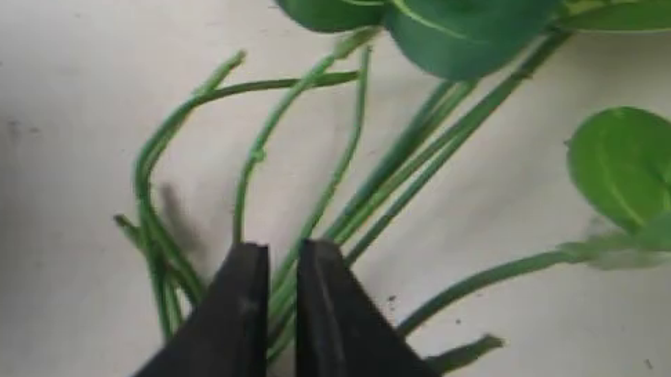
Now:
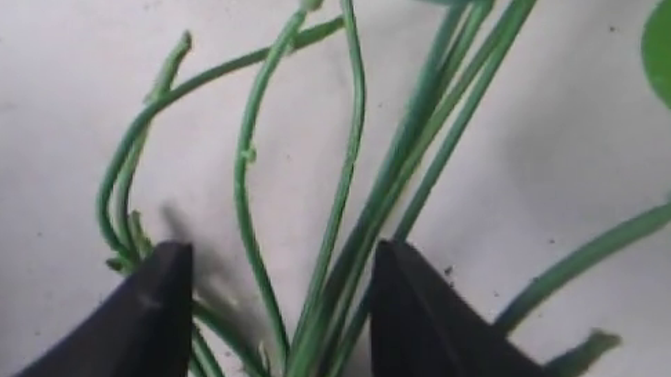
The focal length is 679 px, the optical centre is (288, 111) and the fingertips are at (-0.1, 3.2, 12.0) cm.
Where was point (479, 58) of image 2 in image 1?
[448, 134]
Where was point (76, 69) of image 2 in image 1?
[139, 54]
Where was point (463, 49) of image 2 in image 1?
[438, 121]
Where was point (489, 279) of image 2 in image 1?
[419, 295]
